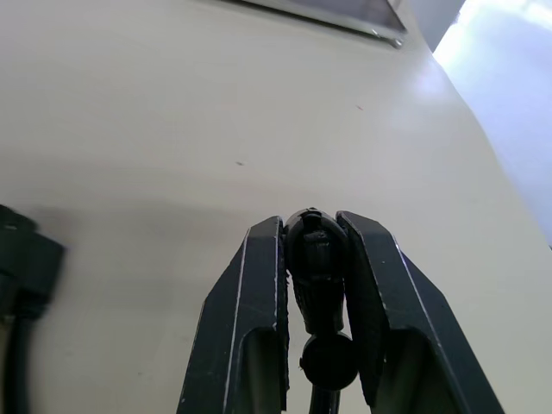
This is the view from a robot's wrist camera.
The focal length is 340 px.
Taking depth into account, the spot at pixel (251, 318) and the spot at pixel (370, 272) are 2.6 cm apart.
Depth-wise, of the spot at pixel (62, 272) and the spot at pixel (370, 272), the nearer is the spot at pixel (370, 272).
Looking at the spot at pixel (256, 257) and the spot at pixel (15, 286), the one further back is the spot at pixel (15, 286).
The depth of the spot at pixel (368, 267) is 7.1 cm.
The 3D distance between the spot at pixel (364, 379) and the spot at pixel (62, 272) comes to 15.5 cm.
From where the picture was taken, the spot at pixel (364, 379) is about 7.2 cm away.
